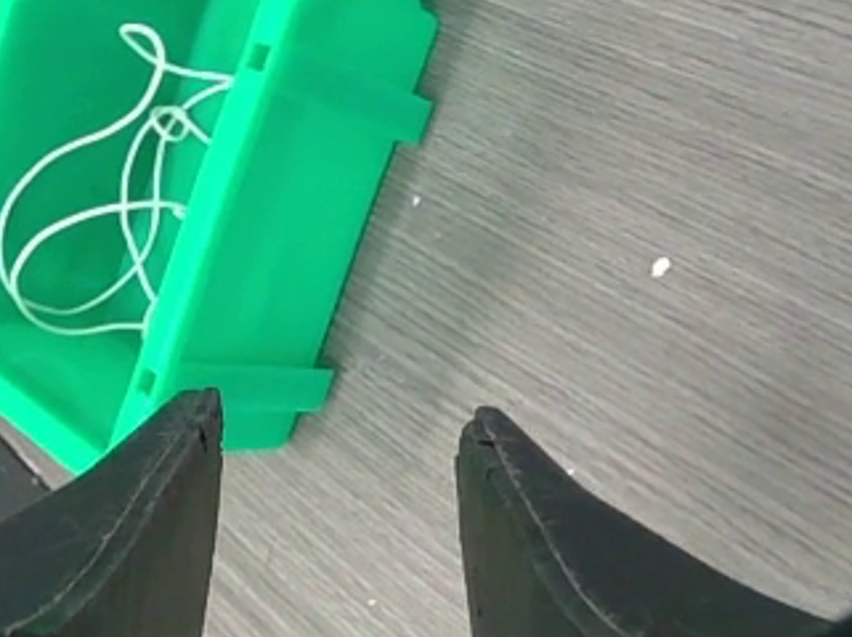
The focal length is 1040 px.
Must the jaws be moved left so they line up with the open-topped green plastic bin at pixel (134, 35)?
yes

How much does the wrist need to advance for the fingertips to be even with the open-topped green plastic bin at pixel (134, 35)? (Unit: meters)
Along where the gripper points, the separation between its tips and the open-topped green plastic bin at pixel (134, 35) is 0.213 m.

